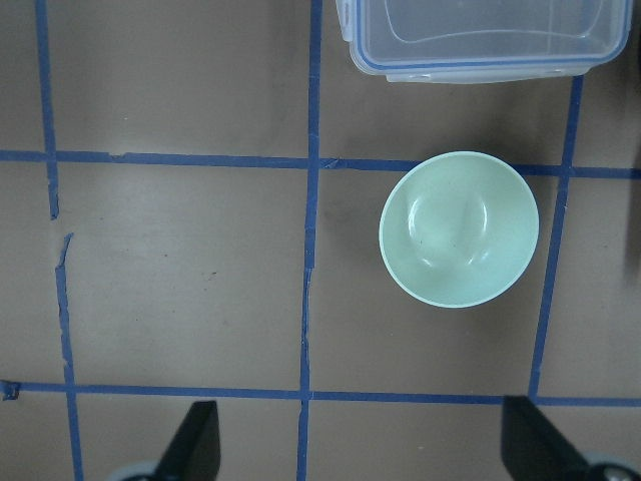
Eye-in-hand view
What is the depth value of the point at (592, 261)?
45.8 cm or so.
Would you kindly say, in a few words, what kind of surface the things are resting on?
A grey-brown surface with blue grid lines
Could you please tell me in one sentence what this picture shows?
A pale green bowl and a clear plastic container with a blue rim sit on a grey-brown surface marked with a grid of blue lines, with the dark tips of a gripper at the bottom edge.
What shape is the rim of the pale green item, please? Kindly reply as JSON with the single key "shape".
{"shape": "round"}
